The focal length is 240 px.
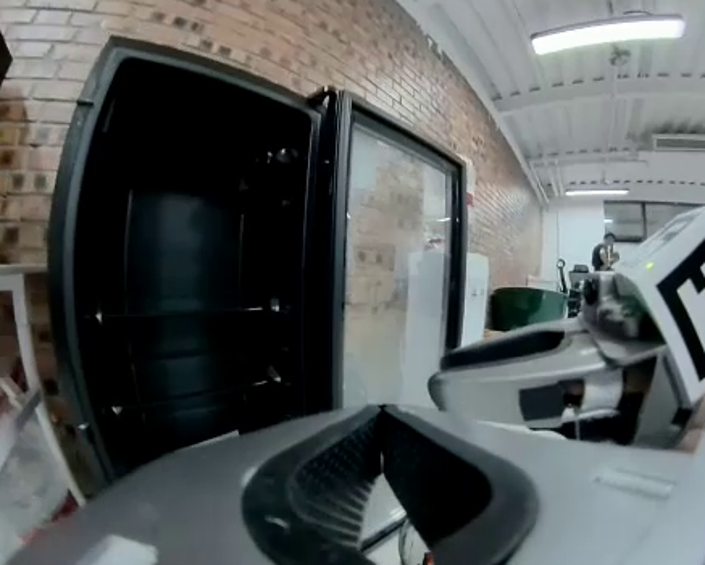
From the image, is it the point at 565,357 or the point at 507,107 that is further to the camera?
the point at 507,107

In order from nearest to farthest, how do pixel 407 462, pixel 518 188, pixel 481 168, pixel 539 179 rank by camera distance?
pixel 407 462 → pixel 481 168 → pixel 518 188 → pixel 539 179

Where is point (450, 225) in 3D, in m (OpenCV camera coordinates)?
(0.244, -0.145, 0.570)

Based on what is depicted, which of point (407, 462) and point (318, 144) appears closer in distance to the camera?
point (407, 462)

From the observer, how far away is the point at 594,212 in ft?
9.98

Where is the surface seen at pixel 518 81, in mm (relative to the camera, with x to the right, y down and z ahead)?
(1680, -2138, 1791)

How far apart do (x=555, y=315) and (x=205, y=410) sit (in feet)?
7.80

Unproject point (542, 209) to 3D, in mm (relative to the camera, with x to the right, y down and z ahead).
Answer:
(3541, -1419, 3716)

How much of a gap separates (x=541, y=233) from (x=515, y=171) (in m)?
1.96

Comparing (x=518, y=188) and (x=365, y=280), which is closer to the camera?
(x=365, y=280)

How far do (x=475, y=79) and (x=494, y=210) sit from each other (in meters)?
1.24

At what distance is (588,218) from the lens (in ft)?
10.25

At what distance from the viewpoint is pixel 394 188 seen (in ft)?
1.50

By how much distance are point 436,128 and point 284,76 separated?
0.99 m

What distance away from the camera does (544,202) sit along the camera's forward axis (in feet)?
12.02

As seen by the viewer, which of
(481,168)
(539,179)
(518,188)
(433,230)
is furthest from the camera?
(539,179)

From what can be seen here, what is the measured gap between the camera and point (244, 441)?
0.236 feet

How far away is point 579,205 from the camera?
3.23 m

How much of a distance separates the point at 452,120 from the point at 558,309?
5.705 feet

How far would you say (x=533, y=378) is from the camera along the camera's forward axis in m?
0.10

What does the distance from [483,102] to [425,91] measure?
1.16 meters

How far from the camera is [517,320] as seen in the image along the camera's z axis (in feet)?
6.00

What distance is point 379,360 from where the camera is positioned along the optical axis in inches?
18.24
